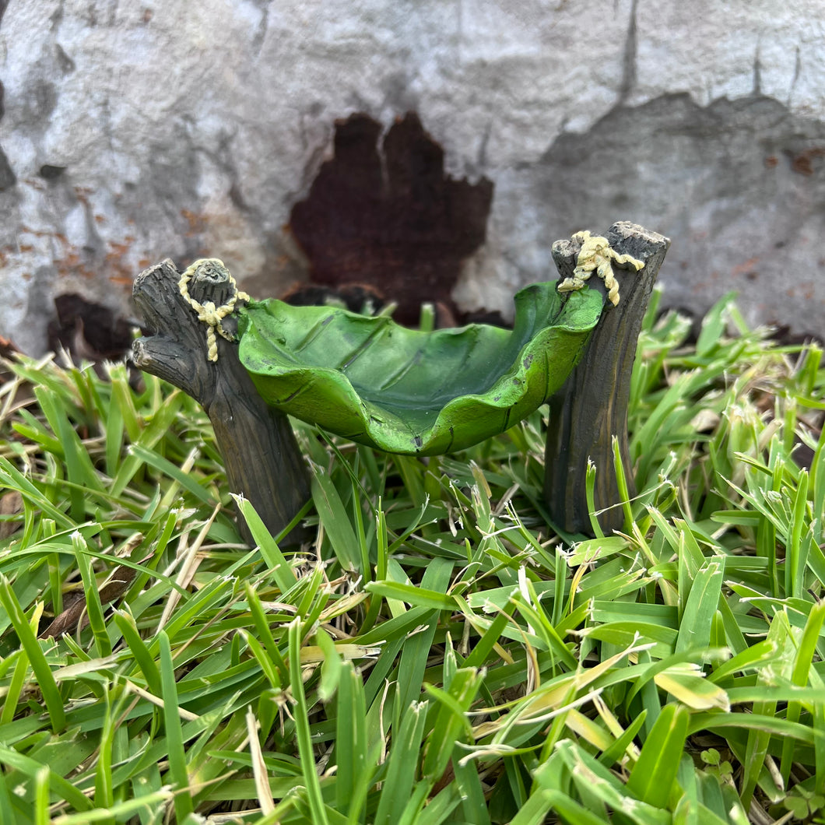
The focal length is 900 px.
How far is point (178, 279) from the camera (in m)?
0.178
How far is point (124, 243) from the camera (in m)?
0.252
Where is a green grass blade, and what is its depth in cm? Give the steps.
Position in the image: (660, 757)
Edges: (645, 801), (678, 704)
Span in the image = √((678 − 645)² + (801 − 704)²) = 102 px
Actual span ≈ 1.7 cm
Distance = focal length × actual span ÷ span in the image = 900 × 1.7 ÷ 102 = 15.0 cm
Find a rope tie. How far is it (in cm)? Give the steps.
Position in the image: (209, 306)
Edges: (203, 258), (217, 359)
Span in the image = √((217 − 203)² + (359 − 258)²) = 102 px
Actual span ≈ 2.0 cm
Distance = focal length × actual span ÷ span in the image = 900 × 2.0 ÷ 102 = 17.6 cm
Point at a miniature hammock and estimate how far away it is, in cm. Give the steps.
Position in the image: (413, 368)
Edges: (252, 375), (577, 360)
Span in the image = √((577 − 252)² + (375 − 360)²) = 325 px
Actual span ≈ 6.7 cm
Distance = focal length × actual span ÷ span in the image = 900 × 6.7 ÷ 325 = 18.6 cm
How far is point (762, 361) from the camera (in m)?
0.255
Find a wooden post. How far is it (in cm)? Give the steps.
Position in the image: (599, 389)
Edges: (572, 531), (631, 223)
Span in the image = √((631 − 572)² + (531 − 223)²) = 314 px
Actual span ≈ 6.6 cm
Distance = focal length × actual span ÷ span in the image = 900 × 6.6 ÷ 314 = 18.9 cm
